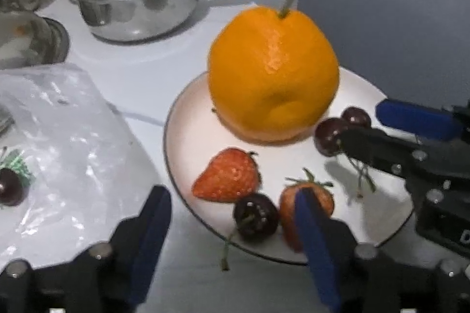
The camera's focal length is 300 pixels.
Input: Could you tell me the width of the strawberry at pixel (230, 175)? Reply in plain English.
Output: roughly 3.4 cm
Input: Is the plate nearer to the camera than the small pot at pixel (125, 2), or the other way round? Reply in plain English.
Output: The plate is nearer the lens.
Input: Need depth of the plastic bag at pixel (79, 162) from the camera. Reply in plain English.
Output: Around 15.4 cm.
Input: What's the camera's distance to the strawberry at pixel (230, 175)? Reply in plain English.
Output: Looks like 16.8 cm.
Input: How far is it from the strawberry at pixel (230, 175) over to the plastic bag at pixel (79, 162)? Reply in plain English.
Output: Straight line: 8.8 cm.
